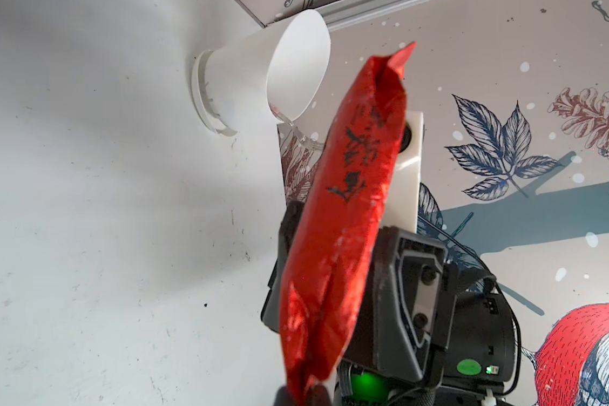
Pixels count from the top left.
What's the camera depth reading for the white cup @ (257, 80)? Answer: The white cup @ (257, 80) sits about 0.451 m away.
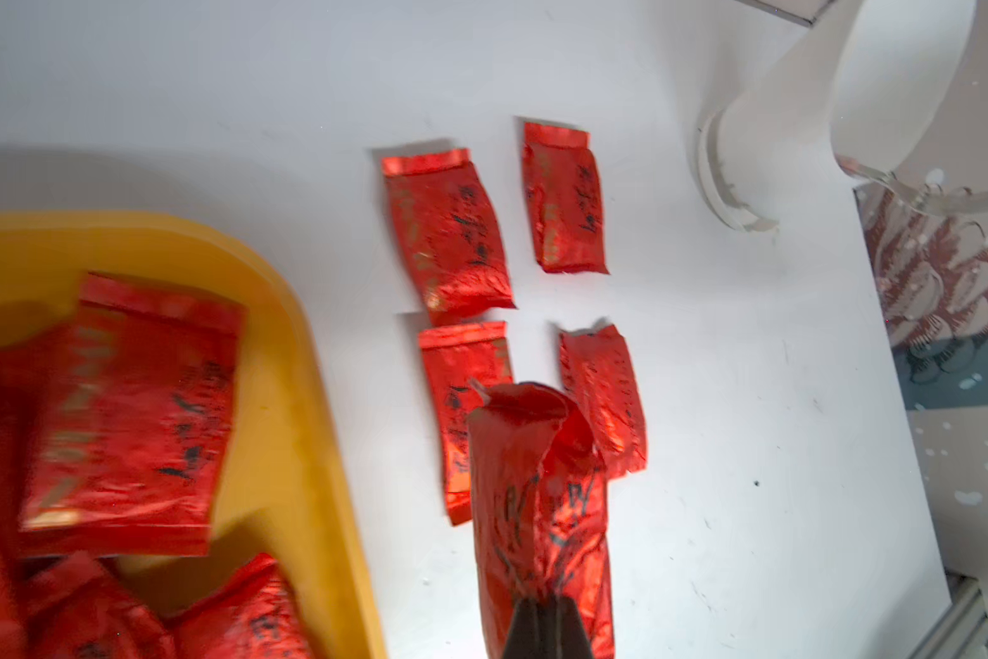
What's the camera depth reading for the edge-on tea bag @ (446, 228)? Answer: The edge-on tea bag @ (446, 228) sits about 0.249 m away.
